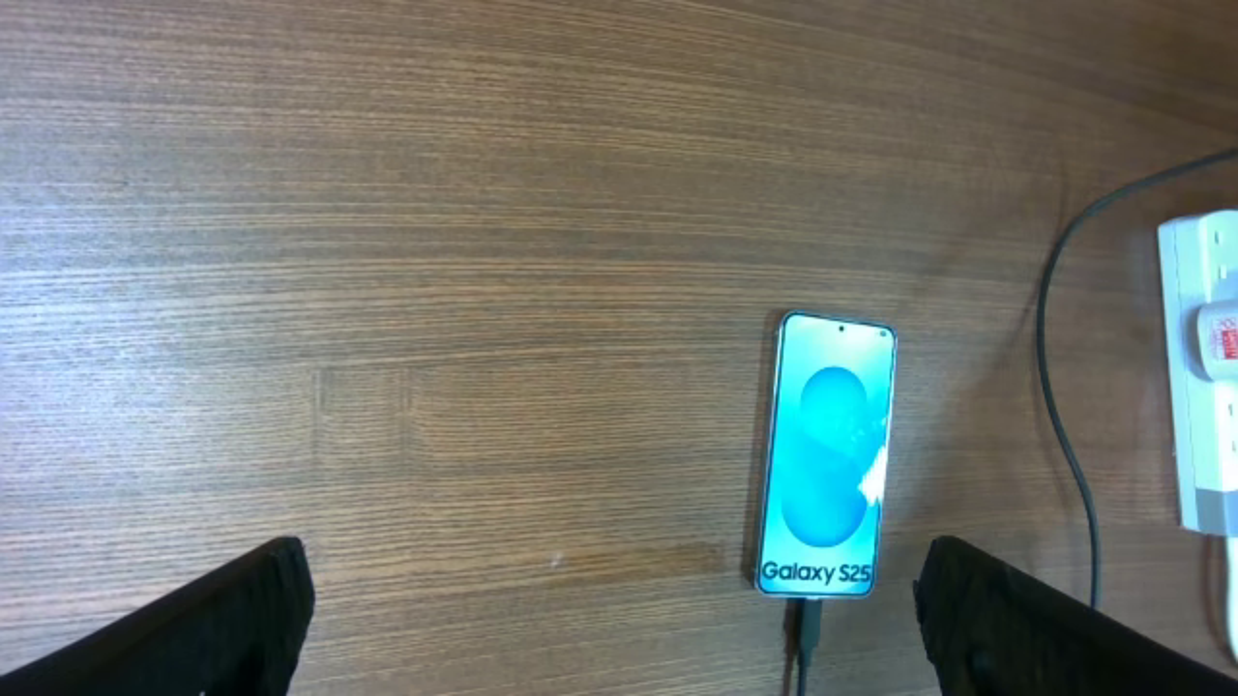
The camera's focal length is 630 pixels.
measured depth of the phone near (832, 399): 33 centimetres
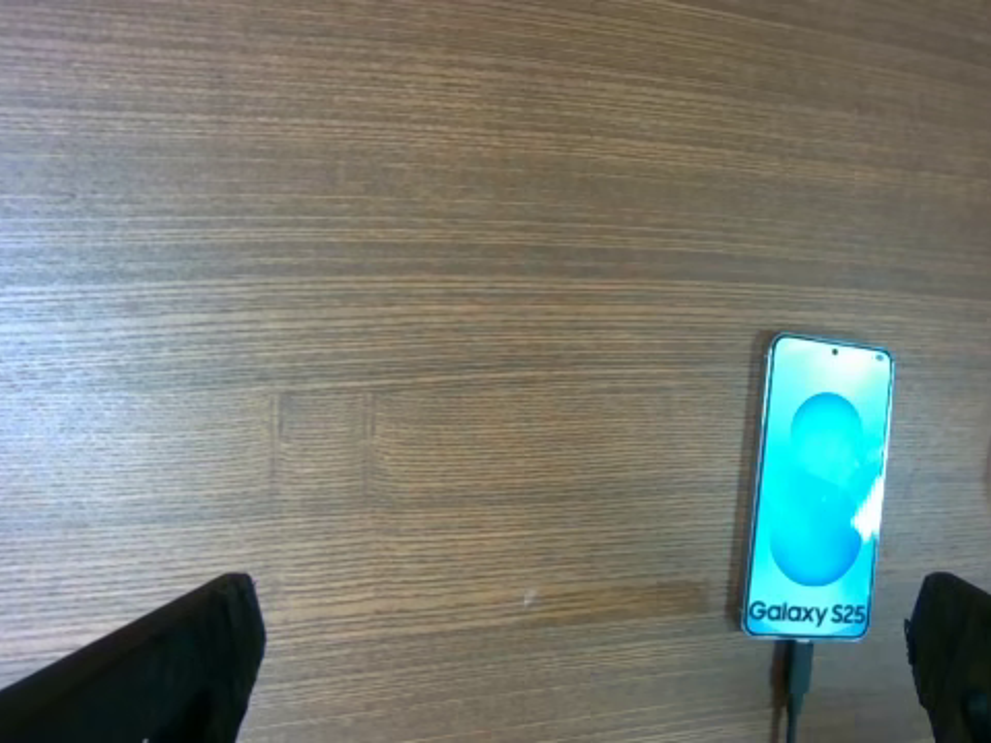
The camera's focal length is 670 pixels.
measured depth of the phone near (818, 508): 33 centimetres
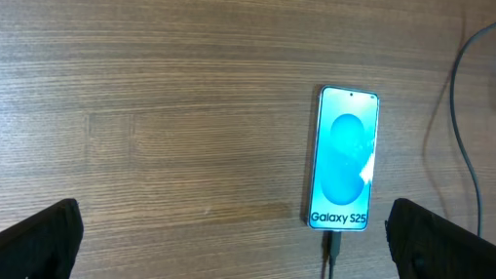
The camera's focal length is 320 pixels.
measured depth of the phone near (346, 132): 33 centimetres
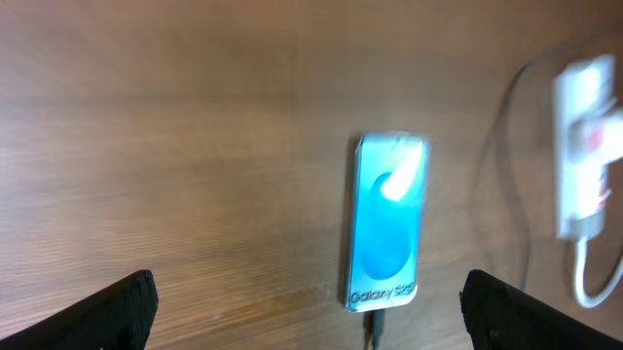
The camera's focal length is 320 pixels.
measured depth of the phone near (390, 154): 26 centimetres
